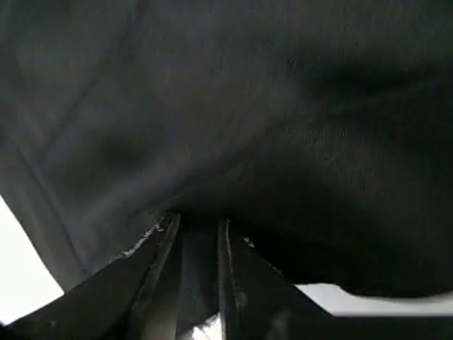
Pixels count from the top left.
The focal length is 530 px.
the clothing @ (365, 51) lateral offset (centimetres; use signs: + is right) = 3.5
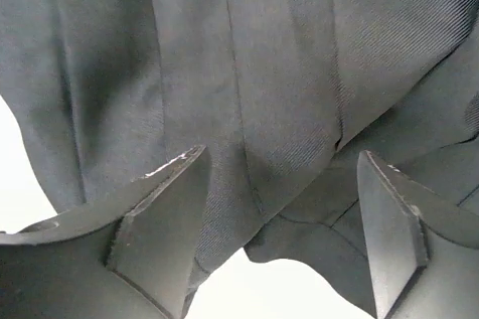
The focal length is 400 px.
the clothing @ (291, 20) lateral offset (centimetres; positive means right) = 0.2
